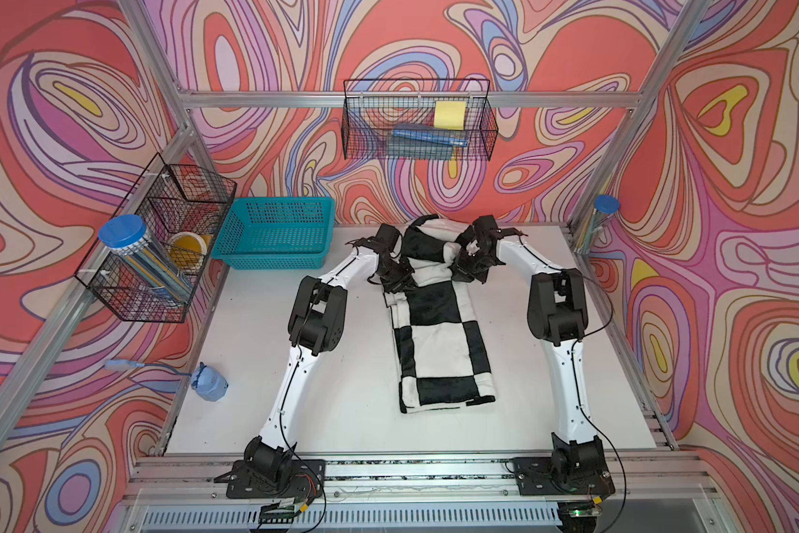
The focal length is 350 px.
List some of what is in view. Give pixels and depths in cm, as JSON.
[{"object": "teal plastic basket", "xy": [265, 233], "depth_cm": 120.9}, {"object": "clear tube of pencils", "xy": [605, 206], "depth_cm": 105.4}, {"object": "aluminium front rail", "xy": [468, 487], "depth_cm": 74.2}]
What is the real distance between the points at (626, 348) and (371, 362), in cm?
71.5
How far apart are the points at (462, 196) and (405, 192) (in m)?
0.193
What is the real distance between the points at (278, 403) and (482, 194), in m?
0.872
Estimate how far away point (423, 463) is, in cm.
78.2
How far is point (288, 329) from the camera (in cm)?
67.8
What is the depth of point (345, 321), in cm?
69.8
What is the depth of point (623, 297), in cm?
101.8
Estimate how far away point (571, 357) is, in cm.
65.7
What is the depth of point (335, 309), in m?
0.650
